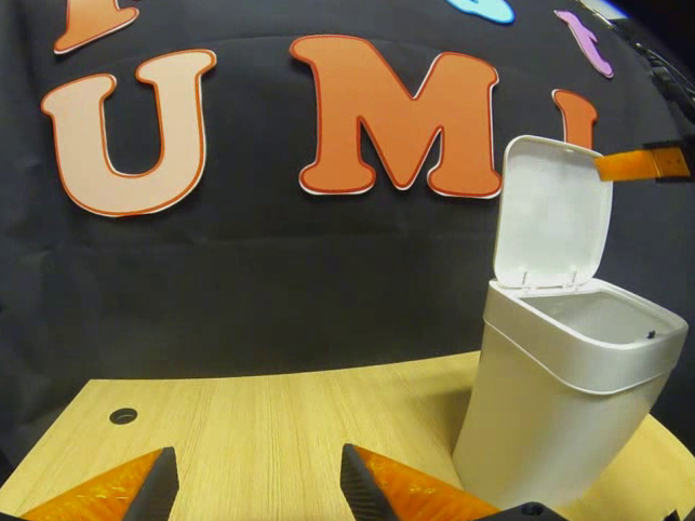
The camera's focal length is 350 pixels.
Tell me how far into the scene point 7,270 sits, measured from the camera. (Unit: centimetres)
35.4 cm.
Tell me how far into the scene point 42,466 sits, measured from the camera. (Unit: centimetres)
26.5 cm.
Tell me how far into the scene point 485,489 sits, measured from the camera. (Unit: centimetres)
30.0 cm.
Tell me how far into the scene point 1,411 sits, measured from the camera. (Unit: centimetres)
32.4 cm.
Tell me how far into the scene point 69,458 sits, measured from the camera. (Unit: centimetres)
30.2 cm.
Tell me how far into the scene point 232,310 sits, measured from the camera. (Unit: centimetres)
52.4 cm.
